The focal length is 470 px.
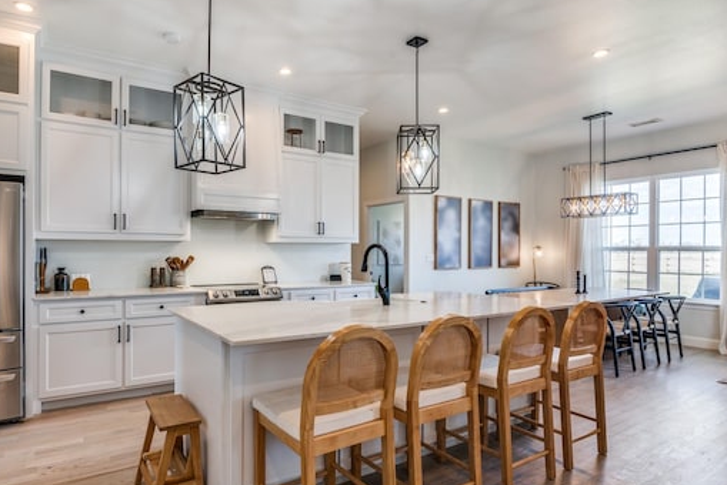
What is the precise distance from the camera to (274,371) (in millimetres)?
2104

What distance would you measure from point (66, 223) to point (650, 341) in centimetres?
692

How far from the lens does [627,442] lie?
3.06 m

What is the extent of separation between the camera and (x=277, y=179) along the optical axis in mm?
4688

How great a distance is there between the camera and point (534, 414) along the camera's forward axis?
10.4 feet

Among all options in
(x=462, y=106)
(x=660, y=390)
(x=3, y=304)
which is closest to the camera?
(x=3, y=304)

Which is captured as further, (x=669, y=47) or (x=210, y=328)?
(x=669, y=47)

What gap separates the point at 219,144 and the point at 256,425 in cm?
147

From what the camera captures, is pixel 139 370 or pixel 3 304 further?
pixel 139 370

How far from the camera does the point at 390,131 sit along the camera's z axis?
6.32m

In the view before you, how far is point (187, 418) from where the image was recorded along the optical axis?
205 cm

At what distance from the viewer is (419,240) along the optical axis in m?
6.39

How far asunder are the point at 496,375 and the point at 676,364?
3.97 meters

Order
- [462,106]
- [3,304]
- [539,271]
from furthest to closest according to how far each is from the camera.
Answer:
[539,271] > [462,106] > [3,304]

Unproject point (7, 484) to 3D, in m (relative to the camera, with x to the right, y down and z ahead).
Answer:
(-1.88, 1.28, 2.27)

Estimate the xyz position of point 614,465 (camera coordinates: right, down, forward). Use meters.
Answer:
(1.42, 1.27, 2.72)

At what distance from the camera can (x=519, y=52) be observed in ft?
12.7

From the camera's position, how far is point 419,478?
1925mm

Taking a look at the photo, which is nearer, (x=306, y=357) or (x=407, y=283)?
(x=306, y=357)

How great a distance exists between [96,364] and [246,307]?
1660mm

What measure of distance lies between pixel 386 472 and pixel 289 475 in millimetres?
566

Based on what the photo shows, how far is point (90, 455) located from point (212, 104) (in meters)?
2.18

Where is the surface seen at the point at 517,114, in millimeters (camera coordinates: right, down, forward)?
(1777, -1482, 5649)
